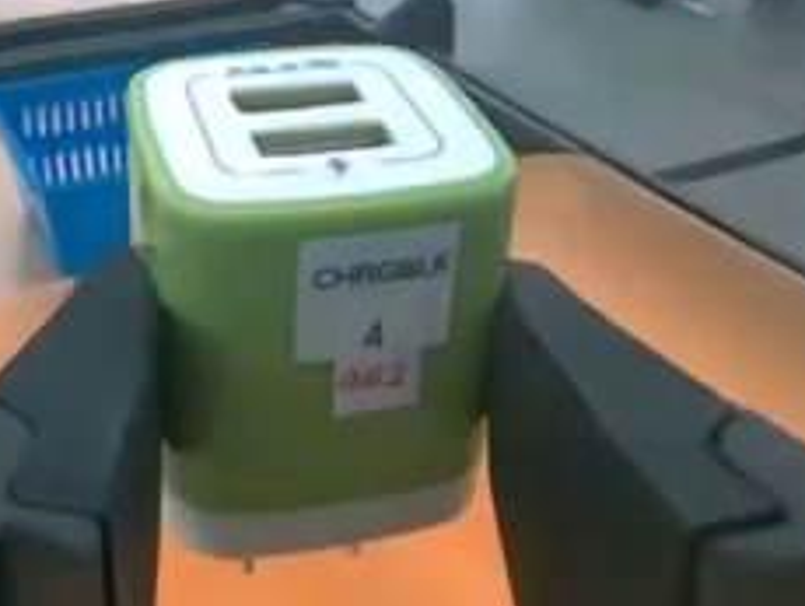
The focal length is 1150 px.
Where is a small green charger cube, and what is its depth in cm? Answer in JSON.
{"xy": [323, 166], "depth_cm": 9.6}
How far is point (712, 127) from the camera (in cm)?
263.5
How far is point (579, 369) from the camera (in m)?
0.085
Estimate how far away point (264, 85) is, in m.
0.107
